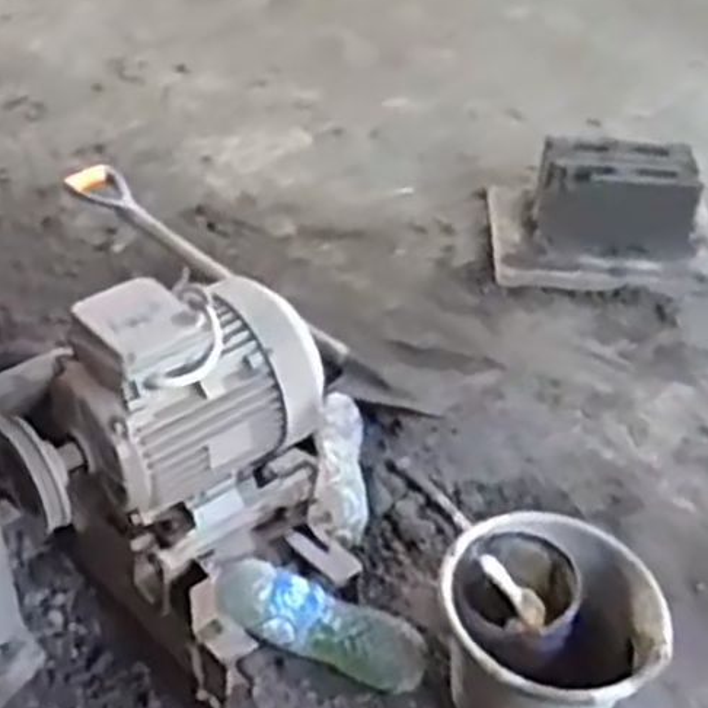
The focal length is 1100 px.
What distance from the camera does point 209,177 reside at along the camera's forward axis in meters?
2.249

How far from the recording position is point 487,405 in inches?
71.55

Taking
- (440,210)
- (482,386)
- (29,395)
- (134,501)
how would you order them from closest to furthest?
(134,501), (29,395), (482,386), (440,210)

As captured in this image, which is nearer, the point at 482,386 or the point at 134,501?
the point at 134,501

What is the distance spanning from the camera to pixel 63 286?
1.916 meters

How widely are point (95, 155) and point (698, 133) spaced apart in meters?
1.202

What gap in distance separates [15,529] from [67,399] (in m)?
0.330

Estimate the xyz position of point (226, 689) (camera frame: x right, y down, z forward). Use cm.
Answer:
(-15.2, 39.8, 131.3)

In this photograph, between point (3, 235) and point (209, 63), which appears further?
point (209, 63)

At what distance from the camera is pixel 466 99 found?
2372 millimetres

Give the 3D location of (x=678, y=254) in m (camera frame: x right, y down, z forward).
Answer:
(0.569, -0.176, 1.957)

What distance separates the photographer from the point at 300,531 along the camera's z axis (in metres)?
1.424

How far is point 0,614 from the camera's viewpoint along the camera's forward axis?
1.374 meters

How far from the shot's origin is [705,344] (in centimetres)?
190.0

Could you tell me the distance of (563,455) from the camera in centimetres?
176.6

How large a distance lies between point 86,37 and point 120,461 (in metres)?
1.456

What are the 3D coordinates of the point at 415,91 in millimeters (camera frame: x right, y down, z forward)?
(135, -574, 2393)

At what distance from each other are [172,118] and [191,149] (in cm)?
12.8

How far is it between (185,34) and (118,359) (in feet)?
5.018

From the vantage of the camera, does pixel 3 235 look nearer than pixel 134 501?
No

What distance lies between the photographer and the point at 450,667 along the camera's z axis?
1.396 meters

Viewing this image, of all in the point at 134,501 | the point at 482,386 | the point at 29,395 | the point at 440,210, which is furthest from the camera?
the point at 440,210

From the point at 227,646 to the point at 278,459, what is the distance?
0.768 feet
